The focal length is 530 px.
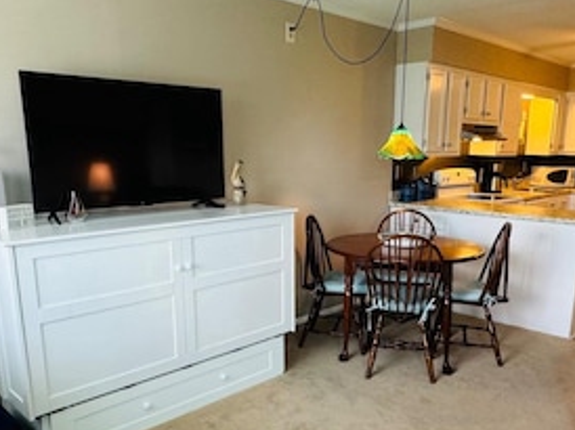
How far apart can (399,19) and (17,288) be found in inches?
143

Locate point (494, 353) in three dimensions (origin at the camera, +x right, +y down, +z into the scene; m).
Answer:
(1.44, 0.97, 3.55)

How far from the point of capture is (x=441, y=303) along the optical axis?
328 centimetres

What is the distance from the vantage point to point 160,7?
3.26 m

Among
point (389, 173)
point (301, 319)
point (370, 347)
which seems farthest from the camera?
point (389, 173)

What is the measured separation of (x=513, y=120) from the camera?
5738 mm

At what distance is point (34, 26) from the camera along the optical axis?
281 centimetres

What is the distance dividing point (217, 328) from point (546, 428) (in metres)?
1.81

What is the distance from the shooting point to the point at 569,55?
601 centimetres

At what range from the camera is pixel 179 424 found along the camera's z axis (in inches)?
106

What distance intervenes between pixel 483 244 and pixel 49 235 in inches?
132

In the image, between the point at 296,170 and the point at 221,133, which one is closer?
the point at 221,133

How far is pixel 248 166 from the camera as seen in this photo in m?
3.78

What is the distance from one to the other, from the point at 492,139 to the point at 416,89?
1.33 metres

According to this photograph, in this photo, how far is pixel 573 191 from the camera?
6.20 meters

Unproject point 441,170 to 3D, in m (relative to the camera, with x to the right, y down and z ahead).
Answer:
(1.56, -0.41, 5.35)

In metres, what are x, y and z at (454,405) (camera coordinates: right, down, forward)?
(0.94, 1.08, 2.84)

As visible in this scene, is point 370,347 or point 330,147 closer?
point 370,347

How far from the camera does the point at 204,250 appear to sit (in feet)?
9.26

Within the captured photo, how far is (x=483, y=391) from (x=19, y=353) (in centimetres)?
247

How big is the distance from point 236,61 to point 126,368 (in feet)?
6.91

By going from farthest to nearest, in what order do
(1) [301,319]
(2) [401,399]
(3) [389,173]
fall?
(3) [389,173], (1) [301,319], (2) [401,399]
